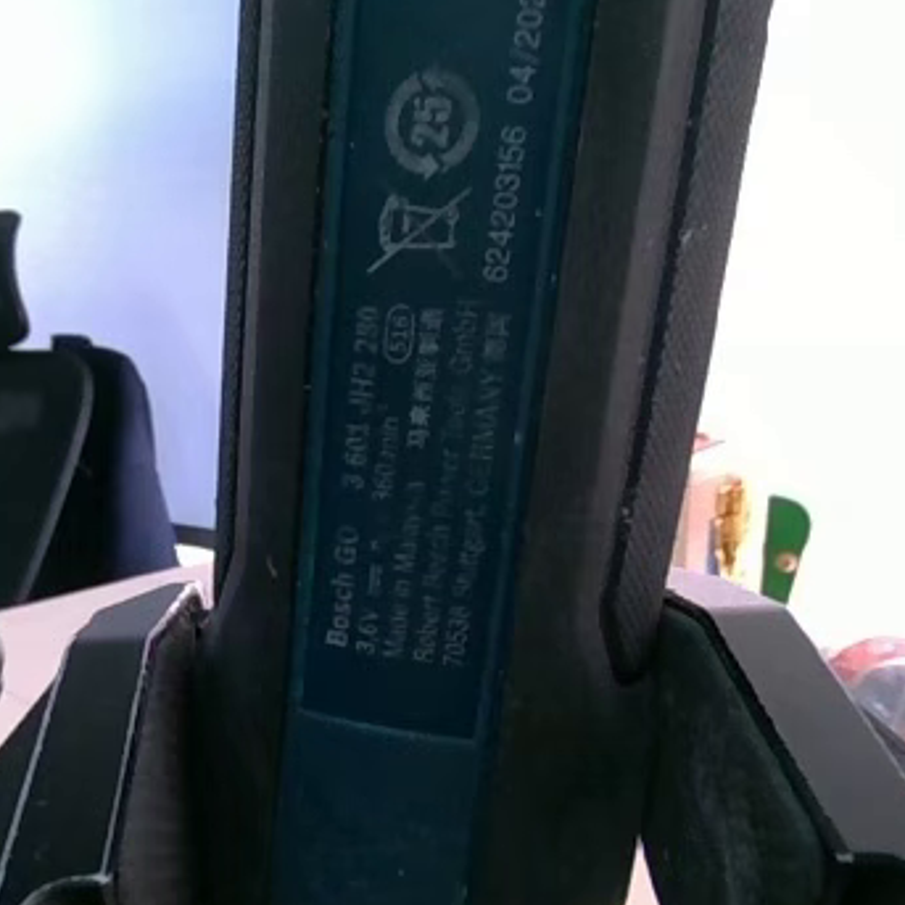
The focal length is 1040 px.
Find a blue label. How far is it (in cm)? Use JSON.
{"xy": [457, 46], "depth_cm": 6.4}
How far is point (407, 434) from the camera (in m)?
0.070
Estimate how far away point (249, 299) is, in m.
0.073
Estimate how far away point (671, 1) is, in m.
0.062
